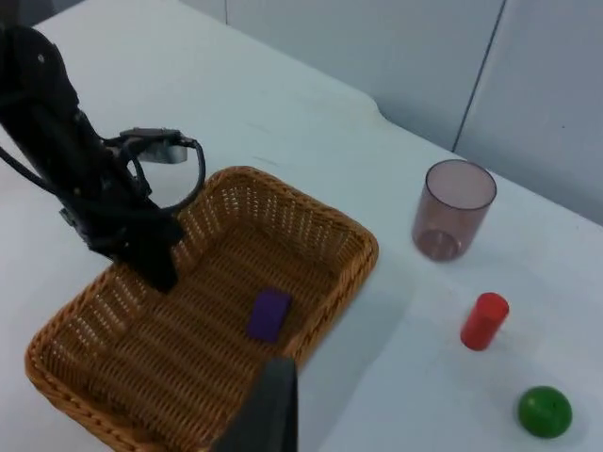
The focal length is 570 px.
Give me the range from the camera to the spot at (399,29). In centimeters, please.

approx. 71.0 cm

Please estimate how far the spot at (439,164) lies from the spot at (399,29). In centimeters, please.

approx. 22.5 cm

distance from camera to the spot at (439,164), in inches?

approx. 22.8 in

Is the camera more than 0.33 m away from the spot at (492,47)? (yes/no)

yes

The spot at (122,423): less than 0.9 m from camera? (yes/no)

yes

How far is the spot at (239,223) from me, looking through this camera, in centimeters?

approx. 63.3 cm

